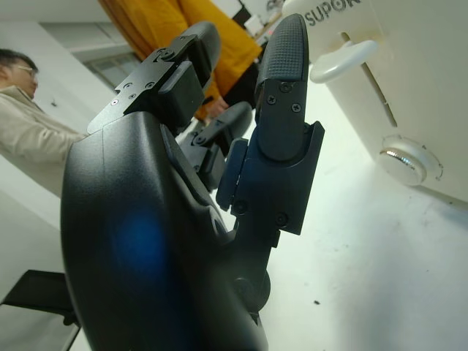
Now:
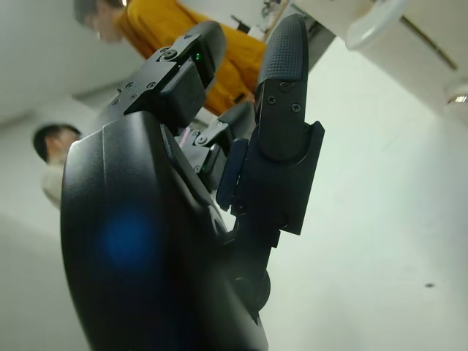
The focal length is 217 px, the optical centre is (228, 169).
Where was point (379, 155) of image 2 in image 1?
[317, 178]
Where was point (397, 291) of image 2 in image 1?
[292, 300]
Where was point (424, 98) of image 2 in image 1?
[365, 142]
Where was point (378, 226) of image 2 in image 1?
[296, 240]
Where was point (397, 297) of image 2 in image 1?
[291, 306]
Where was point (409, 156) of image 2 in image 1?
[339, 187]
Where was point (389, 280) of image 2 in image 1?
[289, 289]
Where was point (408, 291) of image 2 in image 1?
[301, 302]
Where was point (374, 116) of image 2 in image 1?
[325, 142]
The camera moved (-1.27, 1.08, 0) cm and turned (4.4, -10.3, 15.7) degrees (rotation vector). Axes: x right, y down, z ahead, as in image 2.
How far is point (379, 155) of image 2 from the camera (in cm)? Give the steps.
Match in image 1: (317, 178)
Lens distortion: small
With the camera's turn undone = (317, 178) rotated by (-4.4, 10.3, -15.7) degrees = (368, 164)
Parallax in x = 368 - 379 = -11 px
Pixels from centre = 368 - 228 = 140 px
Depth = (focal length × move right - pixels from centre × move ahead) / parallax = (217 × (-1.27) - 140 × 0) / (-11) = (-275.59 - 0) / (-11) = -275.59 / (-11) = 25.1 cm
